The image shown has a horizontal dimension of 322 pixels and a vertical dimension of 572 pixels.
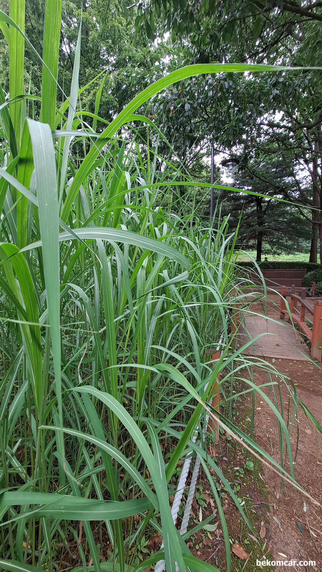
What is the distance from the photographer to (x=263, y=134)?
6.04 m

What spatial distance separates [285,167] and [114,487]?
8.84m

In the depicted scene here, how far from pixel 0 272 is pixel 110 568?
21.1 inches

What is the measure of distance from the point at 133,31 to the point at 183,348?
399 cm

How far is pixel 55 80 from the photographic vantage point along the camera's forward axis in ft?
0.84

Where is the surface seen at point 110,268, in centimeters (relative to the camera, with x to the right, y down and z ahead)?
(-9, -3, 45)

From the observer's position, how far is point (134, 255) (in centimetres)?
58

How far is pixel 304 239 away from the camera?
32.4 ft

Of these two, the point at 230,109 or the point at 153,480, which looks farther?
the point at 230,109

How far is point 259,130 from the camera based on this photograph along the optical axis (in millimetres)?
5754

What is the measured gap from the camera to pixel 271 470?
41.3 inches

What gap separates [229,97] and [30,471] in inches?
162

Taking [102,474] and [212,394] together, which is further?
[102,474]

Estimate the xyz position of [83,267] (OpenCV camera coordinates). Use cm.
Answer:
(-17, -4, 54)

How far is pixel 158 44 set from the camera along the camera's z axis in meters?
6.29

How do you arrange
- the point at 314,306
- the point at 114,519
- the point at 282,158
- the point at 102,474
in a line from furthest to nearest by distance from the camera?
1. the point at 282,158
2. the point at 314,306
3. the point at 102,474
4. the point at 114,519

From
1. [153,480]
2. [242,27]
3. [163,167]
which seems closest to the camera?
[153,480]

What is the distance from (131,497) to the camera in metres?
0.51

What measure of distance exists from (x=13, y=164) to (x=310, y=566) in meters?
1.20

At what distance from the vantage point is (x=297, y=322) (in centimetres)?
282

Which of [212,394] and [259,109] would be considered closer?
[212,394]

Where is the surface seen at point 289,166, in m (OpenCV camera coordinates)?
(3.82, -3.55, 7.25)

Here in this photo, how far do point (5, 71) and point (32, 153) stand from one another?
791cm
